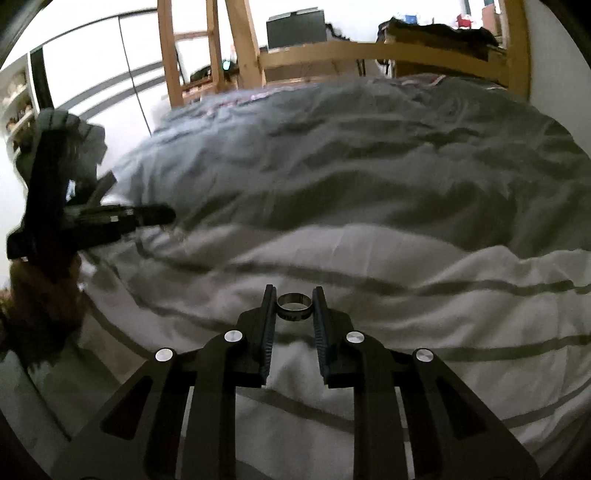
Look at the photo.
**Question:** Would you say point (x=428, y=256) lies more than 0.1m from where the camera is? Answer yes or no.
**Answer:** Yes

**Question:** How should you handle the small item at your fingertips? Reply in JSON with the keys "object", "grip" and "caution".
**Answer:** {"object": "dark ring", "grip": "hold it lightly by its outer edges with the fingertips", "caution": "avoid squeezing hard or letting it slip, since it could get lost in the folds of fabric"}

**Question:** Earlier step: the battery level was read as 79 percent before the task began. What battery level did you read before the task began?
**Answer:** The battery level was 79 percent.

**Question:** What's the camera depth reading for point (x=286, y=275) (m)?
**Answer:** 0.158m

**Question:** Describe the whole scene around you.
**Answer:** You are looking across a bed covered in rumpled grey and white bedding with darker stripes, with a small dark ring between your two black gripper fingers. On the left, a hand is next to another black device. Wooden furniture stands behind the bed, and pale panels with grey stripes and some shelves are visible at the upper left.

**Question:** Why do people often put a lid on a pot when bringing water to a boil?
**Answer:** A lid traps heat and steam, so the water boils sooner and less energy is wasted.

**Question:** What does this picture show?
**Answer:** It shows a black two-fingered gripper with a small dark ring at its tips, above a bed with grey and white striped bedding.

**Question:** How far does the camera sit from the white striped bedding at (x=406, y=281) (m)?
**Answer:** 0.140m

